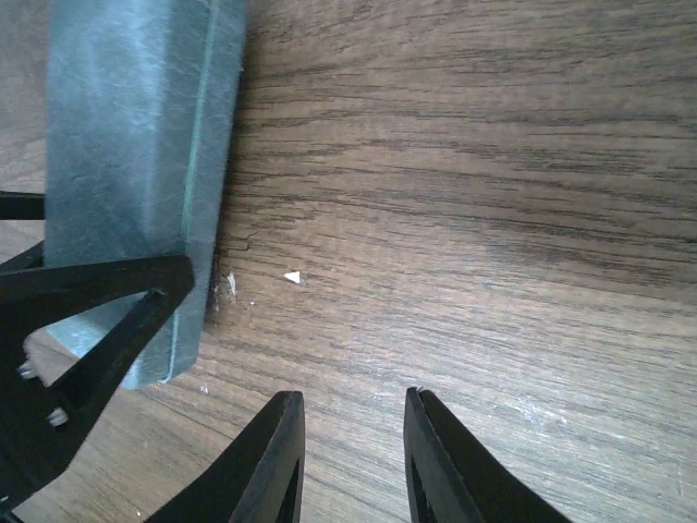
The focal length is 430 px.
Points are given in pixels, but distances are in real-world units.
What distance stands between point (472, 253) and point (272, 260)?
86 mm

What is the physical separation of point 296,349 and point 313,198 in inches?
2.59

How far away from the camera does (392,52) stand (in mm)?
144

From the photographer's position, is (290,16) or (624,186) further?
(290,16)

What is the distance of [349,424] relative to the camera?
178 mm

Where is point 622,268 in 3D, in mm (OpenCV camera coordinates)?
(79, 2, 120)

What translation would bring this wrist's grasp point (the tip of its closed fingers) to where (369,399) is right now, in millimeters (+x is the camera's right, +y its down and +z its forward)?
(8, 21, 76)

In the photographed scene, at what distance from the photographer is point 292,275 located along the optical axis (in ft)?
0.592

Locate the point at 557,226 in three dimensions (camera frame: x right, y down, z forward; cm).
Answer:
(6.3, -1.1, 12.7)

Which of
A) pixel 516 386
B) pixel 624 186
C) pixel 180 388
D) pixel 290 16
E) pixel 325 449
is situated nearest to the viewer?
pixel 624 186

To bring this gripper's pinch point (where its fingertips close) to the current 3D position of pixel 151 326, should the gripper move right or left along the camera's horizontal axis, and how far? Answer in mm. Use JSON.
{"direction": "left", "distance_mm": 71}

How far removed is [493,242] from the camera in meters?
0.137

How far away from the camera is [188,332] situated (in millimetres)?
179

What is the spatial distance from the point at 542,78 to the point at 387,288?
0.084 meters

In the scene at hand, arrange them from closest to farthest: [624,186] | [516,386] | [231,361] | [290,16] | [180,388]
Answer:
[624,186], [516,386], [290,16], [231,361], [180,388]

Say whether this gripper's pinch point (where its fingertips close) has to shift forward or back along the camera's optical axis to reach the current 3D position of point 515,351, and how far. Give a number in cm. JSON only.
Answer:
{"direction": "forward", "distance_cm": 4.4}

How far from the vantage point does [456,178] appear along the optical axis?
140 millimetres

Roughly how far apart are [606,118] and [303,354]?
5.46 inches

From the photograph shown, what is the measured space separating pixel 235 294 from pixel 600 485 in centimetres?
15.8

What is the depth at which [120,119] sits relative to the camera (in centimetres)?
14.3

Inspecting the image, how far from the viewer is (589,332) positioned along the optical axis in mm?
127

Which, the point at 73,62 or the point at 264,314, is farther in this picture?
the point at 264,314

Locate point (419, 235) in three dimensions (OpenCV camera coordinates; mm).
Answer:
(26, -9, 150)

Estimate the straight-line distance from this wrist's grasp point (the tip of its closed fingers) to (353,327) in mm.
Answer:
75

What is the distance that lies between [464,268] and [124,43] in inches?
5.28

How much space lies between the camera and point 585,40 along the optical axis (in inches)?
4.59
